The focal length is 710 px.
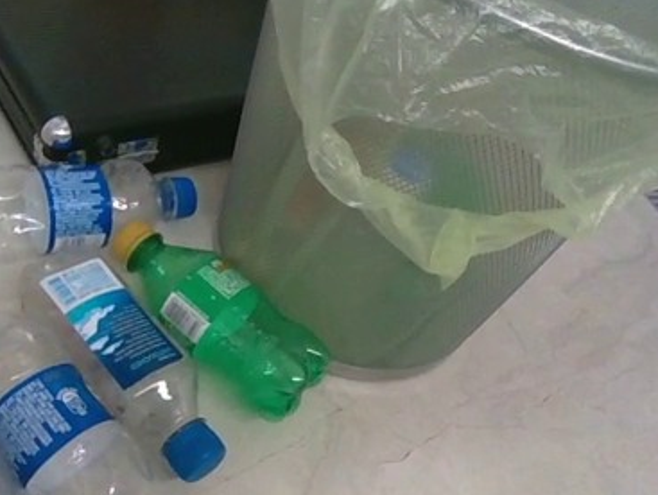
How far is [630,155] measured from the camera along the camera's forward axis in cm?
33.0

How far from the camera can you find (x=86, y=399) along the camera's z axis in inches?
14.10

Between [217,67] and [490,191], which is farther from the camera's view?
[217,67]

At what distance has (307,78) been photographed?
1.035 ft

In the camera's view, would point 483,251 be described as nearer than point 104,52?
Yes

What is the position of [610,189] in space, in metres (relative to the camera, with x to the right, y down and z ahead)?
(0.132, -0.027, 0.338)

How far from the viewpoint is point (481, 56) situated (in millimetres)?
283

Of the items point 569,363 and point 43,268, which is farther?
point 569,363

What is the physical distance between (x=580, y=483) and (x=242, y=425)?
0.816 feet

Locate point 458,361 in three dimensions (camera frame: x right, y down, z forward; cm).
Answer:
(9.9, 8.7, 53.8)

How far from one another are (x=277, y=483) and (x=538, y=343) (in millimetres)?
269

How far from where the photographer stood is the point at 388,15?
28.0cm

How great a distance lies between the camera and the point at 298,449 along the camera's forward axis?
44.0cm

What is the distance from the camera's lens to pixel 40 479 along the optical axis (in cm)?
33.2

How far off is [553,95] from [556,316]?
35.6 centimetres

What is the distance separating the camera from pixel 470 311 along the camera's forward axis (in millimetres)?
453

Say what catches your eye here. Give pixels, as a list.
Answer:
- blue-capped clear bottle (54, 452)

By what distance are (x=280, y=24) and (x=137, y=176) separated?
19.3cm
